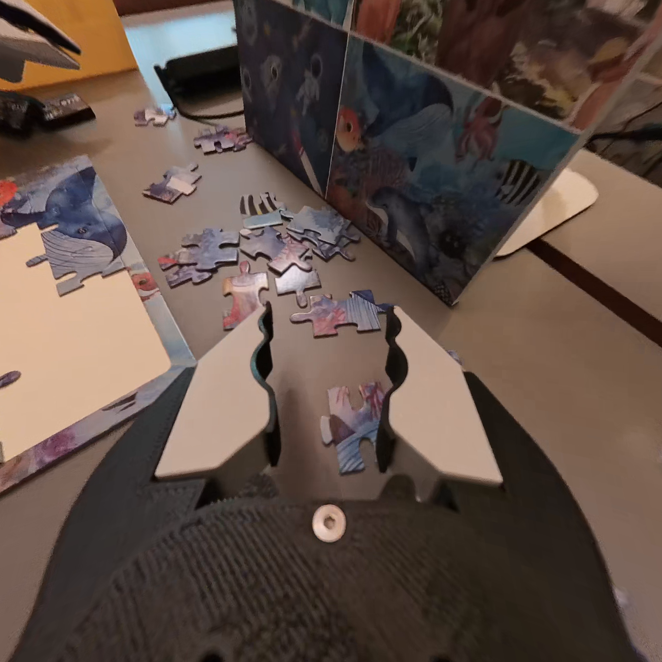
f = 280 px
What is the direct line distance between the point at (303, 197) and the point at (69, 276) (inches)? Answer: about 8.0 inches
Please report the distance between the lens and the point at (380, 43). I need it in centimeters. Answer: about 16.1 centimeters
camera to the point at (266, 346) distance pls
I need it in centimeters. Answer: about 10.5 centimeters
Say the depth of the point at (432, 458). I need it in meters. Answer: about 0.064 meters
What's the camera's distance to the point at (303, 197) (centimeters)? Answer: about 26.5 centimeters
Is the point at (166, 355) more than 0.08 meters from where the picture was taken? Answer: yes
